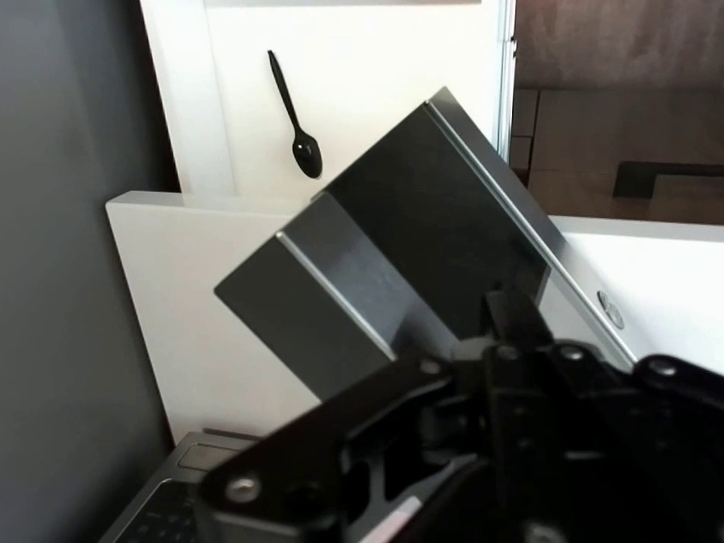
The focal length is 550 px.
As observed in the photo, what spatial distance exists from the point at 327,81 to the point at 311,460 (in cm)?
53.2

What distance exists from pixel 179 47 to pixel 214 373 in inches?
13.17

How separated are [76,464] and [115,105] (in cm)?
35.0

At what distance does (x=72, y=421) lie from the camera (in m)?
0.548

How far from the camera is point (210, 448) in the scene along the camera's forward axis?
0.612 meters

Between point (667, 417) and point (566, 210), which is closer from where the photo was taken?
point (667, 417)

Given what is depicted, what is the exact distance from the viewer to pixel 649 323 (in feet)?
1.452

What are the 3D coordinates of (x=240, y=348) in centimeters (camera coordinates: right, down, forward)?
(-12.4, 7.9, 58.5)

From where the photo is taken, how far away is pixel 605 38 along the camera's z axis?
43.02 inches

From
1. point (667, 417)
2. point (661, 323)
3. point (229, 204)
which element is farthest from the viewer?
point (229, 204)

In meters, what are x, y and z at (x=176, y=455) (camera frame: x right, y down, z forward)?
(-0.195, 0.196, 0.603)

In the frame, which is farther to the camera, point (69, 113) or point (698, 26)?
point (698, 26)

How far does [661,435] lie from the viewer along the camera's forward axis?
0.290 feet

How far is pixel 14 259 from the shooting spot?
47.6 centimetres

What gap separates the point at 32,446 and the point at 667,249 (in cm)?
56.1

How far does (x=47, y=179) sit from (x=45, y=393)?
190mm

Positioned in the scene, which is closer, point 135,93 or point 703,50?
point 135,93

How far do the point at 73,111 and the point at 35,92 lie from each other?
3.8cm

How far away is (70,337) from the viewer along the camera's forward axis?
0.536m

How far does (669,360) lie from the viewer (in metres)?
0.117

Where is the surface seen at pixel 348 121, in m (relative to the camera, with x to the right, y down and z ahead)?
(-0.014, -0.158, 0.585)

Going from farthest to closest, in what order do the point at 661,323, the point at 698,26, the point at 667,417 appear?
1. the point at 698,26
2. the point at 661,323
3. the point at 667,417

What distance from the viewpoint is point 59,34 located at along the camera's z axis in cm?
49.0
